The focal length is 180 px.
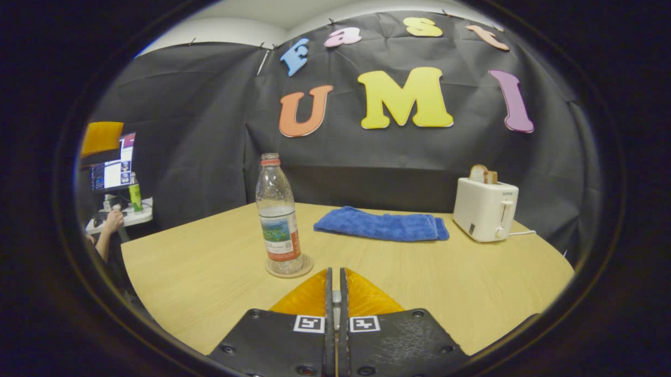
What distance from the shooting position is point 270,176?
0.266m

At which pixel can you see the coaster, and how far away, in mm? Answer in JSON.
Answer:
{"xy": [306, 266], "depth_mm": 309}

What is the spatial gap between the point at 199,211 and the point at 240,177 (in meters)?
0.384

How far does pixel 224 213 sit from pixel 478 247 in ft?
3.161

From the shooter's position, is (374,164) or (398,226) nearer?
(398,226)

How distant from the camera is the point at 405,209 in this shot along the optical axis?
714mm

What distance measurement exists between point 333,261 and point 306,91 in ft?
2.965

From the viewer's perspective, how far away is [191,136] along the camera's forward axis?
2.771ft

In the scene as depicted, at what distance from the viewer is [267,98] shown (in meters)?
0.940

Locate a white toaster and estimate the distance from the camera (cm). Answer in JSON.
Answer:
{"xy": [485, 209], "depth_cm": 33.6}

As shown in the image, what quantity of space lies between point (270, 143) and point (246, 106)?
14.27 inches

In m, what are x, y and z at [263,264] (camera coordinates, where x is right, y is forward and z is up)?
(-0.146, 0.314, -0.172)

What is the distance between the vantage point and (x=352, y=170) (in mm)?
786

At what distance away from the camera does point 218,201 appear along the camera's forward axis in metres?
0.946

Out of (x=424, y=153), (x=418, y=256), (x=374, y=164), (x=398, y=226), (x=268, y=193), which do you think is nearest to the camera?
(x=268, y=193)

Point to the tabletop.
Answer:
(478, 286)

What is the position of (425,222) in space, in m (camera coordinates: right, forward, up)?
(0.264, 0.476, -0.108)

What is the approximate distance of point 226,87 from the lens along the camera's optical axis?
0.818 meters

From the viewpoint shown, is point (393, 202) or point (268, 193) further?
point (393, 202)

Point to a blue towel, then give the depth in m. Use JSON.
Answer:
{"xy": [381, 224], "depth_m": 0.502}

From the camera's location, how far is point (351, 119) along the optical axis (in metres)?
0.748
